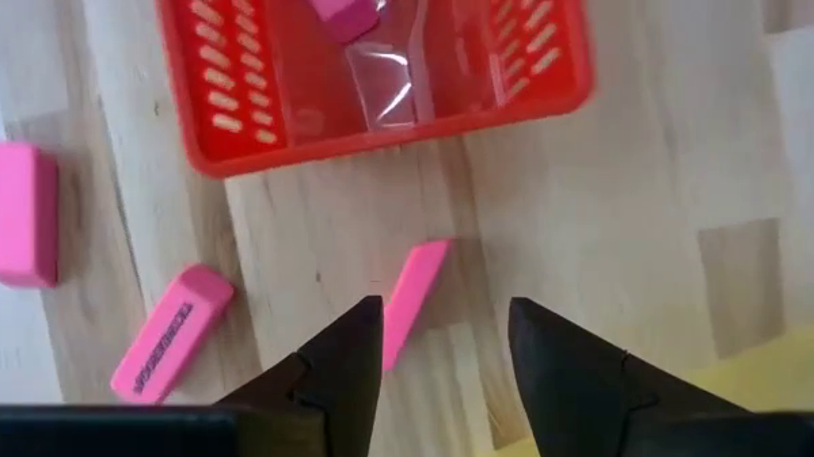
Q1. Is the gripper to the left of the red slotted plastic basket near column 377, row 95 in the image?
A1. no

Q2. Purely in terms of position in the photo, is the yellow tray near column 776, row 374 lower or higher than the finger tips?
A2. lower

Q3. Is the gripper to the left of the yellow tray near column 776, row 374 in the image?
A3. yes

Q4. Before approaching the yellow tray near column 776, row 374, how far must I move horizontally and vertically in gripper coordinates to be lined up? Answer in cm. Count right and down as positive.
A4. (13.6, 5.0)

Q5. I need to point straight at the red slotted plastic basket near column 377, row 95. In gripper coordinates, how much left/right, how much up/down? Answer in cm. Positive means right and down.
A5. (-2.2, -5.3)

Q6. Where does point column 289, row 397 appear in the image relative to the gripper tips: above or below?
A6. below

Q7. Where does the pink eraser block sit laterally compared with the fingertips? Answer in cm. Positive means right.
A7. -0.9

